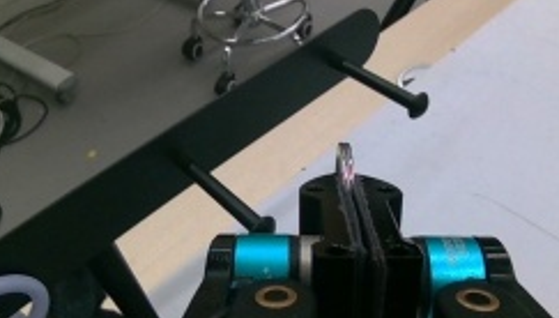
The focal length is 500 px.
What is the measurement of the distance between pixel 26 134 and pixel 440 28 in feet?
3.963

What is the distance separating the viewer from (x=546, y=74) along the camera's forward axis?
443mm

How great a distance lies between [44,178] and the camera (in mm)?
1269

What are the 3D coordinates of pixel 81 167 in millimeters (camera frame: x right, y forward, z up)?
(-506, 1291, -22)

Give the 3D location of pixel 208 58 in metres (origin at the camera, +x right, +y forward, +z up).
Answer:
(-0.216, 1.554, 0.304)

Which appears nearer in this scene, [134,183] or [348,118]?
[134,183]

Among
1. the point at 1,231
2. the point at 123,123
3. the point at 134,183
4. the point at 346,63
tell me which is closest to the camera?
the point at 134,183

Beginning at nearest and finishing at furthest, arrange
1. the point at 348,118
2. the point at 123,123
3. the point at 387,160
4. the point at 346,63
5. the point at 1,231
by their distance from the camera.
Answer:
the point at 346,63 < the point at 387,160 < the point at 348,118 < the point at 1,231 < the point at 123,123

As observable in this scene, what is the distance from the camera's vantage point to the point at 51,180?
4.148 feet

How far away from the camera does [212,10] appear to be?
1.623 metres

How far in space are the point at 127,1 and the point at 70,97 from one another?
20.39 inches

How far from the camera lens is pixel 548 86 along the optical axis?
1.424 ft

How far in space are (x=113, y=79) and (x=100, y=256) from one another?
4.753ft

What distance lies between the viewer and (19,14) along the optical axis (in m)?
1.790

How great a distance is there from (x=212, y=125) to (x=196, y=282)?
0.204 metres

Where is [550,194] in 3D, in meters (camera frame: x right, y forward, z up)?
(0.199, 0.357, -0.026)

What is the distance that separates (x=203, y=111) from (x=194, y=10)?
1682mm

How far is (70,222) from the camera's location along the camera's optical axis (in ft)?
0.448

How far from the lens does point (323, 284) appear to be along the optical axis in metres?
0.079

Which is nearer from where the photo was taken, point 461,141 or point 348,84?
point 461,141

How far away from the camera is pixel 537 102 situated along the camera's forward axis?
0.420 meters

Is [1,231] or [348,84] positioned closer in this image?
[348,84]

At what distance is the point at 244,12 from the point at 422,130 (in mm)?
1162
